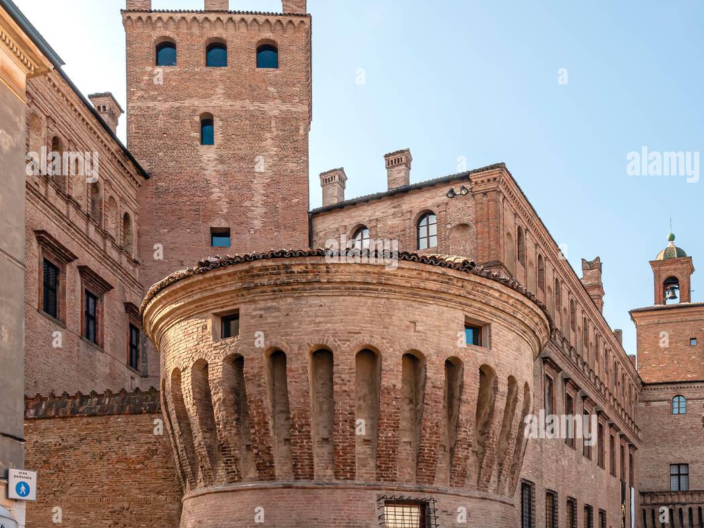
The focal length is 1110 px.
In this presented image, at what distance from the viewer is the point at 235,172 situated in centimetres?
4186

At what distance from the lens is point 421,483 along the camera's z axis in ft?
74.3

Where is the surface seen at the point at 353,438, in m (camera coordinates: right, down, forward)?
(0.02, 3.48, 22.02)

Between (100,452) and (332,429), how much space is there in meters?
6.25

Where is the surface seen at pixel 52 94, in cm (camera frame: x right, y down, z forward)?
(-901, -510, 3355)

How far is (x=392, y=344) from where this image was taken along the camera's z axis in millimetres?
22359

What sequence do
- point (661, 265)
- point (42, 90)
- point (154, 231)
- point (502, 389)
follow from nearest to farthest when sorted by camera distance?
point (502, 389)
point (42, 90)
point (154, 231)
point (661, 265)

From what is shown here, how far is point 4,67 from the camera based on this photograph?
18.9 meters

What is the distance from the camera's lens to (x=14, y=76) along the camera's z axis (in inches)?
760

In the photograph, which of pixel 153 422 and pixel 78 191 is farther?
pixel 78 191

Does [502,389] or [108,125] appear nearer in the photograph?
[502,389]

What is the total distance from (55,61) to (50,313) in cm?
1238

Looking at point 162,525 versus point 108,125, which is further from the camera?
point 108,125

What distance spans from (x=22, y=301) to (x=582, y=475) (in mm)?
27721

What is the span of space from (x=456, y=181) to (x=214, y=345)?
15.5 m

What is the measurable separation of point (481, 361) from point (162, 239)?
19.5 m

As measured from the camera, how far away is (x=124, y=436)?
2532cm

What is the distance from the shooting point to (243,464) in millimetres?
22684

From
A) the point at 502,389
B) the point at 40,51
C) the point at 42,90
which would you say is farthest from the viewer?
the point at 42,90

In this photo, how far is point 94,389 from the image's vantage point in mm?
33474

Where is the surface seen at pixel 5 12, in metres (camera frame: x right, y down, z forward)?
(-5.78, -4.20, 18.61)

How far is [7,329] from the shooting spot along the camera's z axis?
59.5ft

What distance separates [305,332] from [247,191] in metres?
20.2
